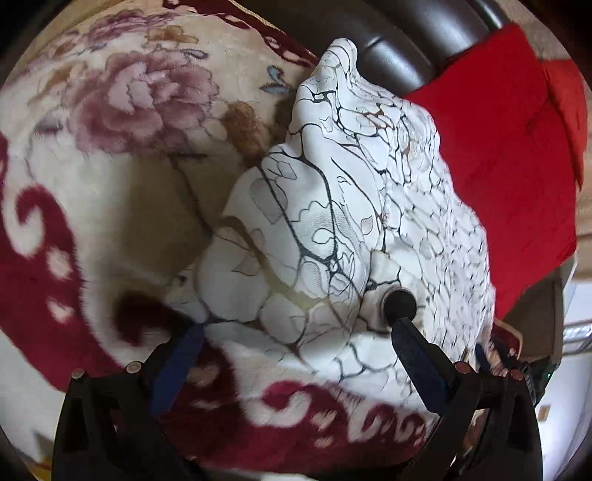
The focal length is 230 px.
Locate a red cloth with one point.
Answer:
[499, 148]

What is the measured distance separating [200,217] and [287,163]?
67 mm

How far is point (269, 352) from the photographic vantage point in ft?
0.349

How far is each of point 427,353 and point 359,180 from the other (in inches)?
4.27

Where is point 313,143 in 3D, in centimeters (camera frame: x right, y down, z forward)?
(1.0, -6.4, 12.1)

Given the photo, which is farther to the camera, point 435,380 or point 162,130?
point 162,130

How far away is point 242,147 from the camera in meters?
0.160

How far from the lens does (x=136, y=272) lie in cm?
11.2

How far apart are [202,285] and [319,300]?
56 mm

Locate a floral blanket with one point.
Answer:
(121, 110)

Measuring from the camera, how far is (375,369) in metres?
0.125

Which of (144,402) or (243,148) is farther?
(243,148)

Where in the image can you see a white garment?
(351, 207)

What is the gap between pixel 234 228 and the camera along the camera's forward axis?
10.5 centimetres

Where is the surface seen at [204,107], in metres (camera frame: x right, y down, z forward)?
(-0.073, -0.119, 0.145)

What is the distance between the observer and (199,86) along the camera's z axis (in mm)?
141

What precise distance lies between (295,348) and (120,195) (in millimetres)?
141

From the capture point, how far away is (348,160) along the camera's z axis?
13.5cm

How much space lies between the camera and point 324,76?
0.148 meters

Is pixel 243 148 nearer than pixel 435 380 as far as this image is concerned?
No
